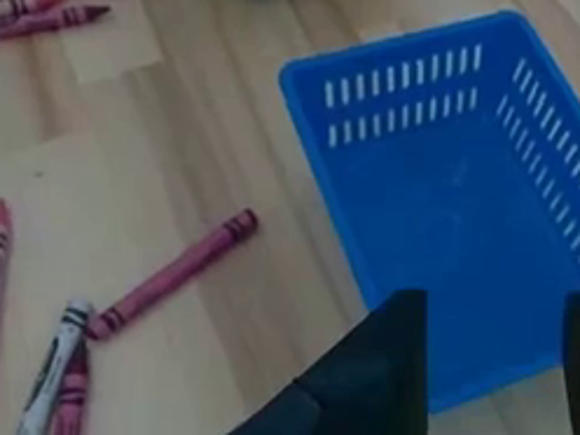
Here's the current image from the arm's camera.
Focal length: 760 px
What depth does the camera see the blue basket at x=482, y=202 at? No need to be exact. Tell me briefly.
Around 341 millimetres.
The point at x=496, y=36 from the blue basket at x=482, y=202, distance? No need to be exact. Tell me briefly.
Best guess: 75 millimetres.
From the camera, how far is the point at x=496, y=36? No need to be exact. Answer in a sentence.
I'd estimate 329 millimetres.
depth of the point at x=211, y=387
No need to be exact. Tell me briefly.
309 millimetres from the camera.
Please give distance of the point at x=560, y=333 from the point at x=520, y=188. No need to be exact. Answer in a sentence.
It's about 72 millimetres.
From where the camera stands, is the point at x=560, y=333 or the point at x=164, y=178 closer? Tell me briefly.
the point at x=560, y=333
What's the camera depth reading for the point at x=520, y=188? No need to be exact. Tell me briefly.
Approximately 343 millimetres.
